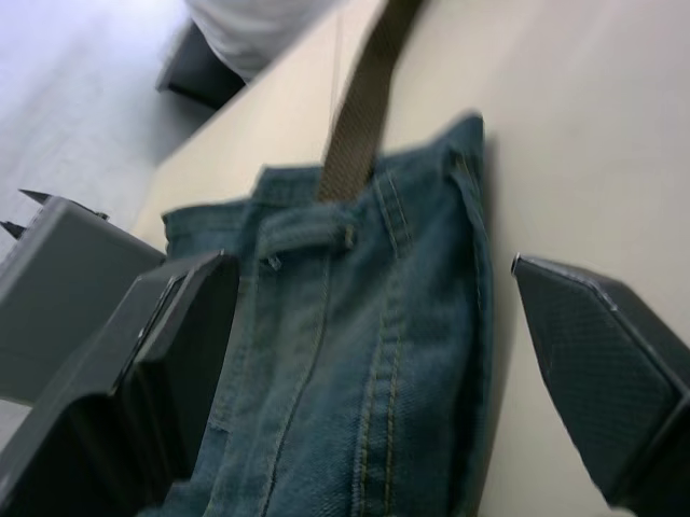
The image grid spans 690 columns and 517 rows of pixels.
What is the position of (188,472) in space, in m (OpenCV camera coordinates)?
(-0.025, 0.035, 0.069)

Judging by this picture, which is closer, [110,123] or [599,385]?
[599,385]

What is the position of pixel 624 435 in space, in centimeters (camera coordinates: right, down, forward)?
(4.3, 2.7, 6.4)

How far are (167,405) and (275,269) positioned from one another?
203 mm

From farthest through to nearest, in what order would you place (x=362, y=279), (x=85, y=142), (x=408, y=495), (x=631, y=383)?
(x=85, y=142) > (x=362, y=279) > (x=408, y=495) > (x=631, y=383)

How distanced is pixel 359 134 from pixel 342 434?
206 mm

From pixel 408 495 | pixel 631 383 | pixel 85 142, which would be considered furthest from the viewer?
pixel 85 142

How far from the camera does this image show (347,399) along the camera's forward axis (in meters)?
0.16

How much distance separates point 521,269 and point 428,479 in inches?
3.04

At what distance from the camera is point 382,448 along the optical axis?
0.14 metres

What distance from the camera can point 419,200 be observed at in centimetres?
20.3

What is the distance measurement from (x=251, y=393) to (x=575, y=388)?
0.613 feet

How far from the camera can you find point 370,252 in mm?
215

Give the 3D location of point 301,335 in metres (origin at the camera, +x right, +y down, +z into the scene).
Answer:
(-0.022, 0.041, 0.226)

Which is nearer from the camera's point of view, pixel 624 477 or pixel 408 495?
pixel 624 477

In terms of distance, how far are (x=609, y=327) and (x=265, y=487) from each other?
152 mm

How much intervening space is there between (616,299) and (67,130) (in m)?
0.91

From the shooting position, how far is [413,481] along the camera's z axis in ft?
0.43

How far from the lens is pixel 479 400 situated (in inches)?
5.45

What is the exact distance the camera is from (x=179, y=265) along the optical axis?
0.08m

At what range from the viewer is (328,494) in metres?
0.14

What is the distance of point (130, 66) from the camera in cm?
83.5

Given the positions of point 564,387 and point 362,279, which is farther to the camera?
point 362,279
